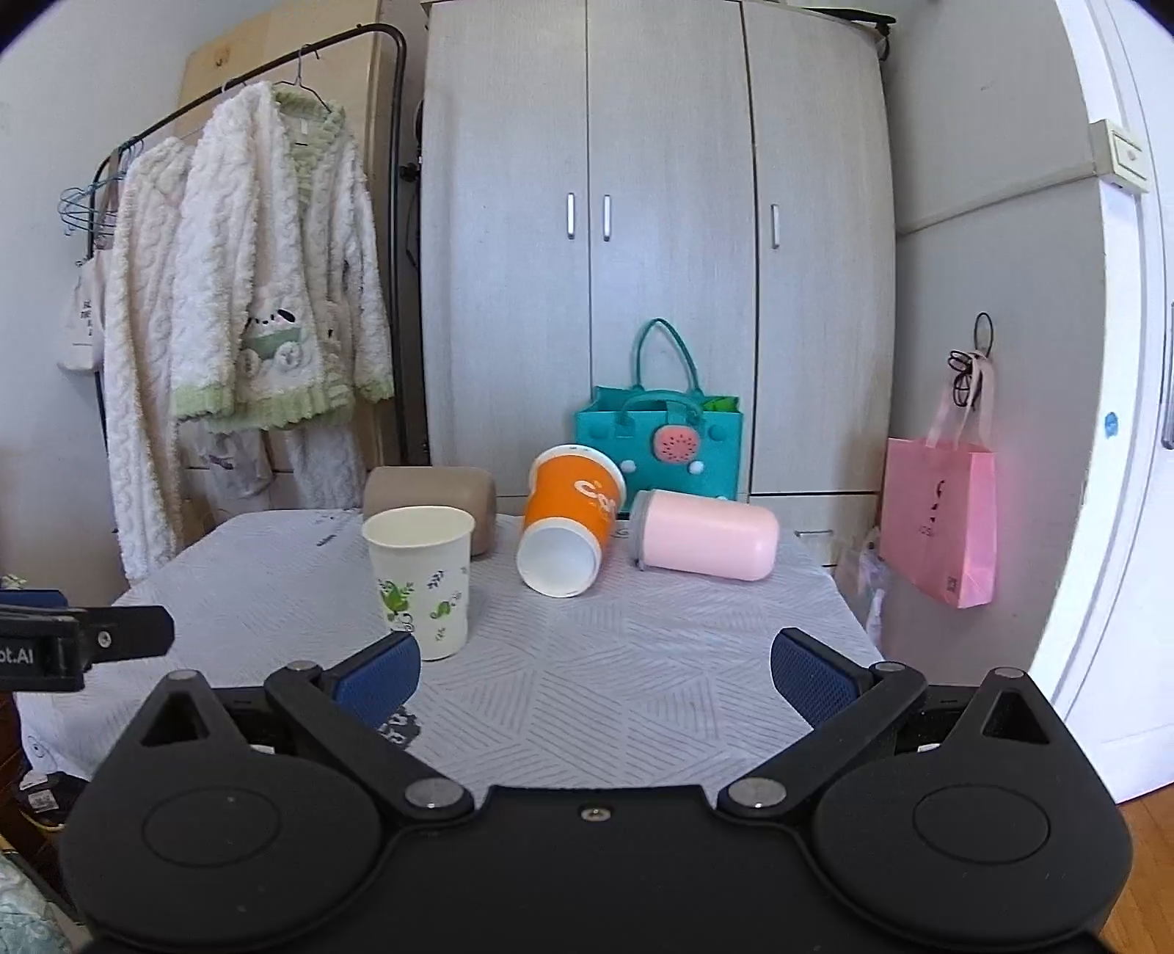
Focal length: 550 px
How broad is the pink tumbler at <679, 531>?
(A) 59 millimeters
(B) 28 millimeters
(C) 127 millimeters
A
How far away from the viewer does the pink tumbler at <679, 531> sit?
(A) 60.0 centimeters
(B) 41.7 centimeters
B
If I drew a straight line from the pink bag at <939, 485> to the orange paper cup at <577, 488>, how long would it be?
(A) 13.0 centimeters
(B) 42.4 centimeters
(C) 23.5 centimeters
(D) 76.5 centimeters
D
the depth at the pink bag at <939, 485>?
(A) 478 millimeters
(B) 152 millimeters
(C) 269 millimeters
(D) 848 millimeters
D
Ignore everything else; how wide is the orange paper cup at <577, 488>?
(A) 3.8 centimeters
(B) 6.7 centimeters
B
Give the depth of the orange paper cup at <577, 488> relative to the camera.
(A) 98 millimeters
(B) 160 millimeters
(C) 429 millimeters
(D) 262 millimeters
C
